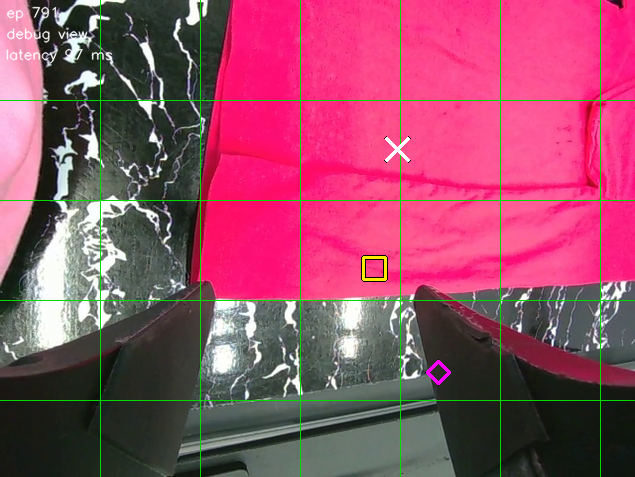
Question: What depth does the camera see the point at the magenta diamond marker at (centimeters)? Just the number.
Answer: 12.2

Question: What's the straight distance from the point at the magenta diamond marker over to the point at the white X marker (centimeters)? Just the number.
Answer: 24.3

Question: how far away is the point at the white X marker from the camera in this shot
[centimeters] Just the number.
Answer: 33.1

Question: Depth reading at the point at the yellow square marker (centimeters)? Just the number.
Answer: 34.0

